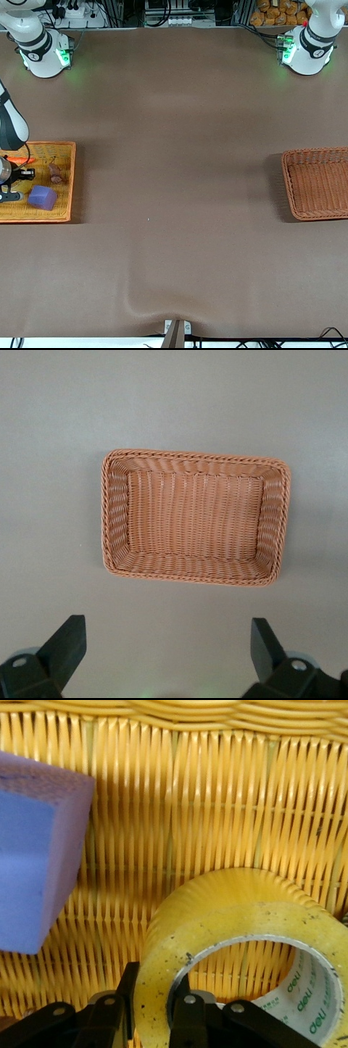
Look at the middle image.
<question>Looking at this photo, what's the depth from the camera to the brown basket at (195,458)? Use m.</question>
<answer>Its depth is about 0.508 m.</answer>
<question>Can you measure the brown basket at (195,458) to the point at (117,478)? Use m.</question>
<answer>Around 0.158 m, point to point.</answer>
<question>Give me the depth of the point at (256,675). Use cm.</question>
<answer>Its depth is about 64.7 cm.</answer>
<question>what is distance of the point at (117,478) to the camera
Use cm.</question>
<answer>About 55.4 cm from the camera.</answer>
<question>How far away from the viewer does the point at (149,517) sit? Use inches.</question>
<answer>Depth: 23.3 in.</answer>
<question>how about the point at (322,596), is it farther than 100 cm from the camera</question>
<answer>No</answer>
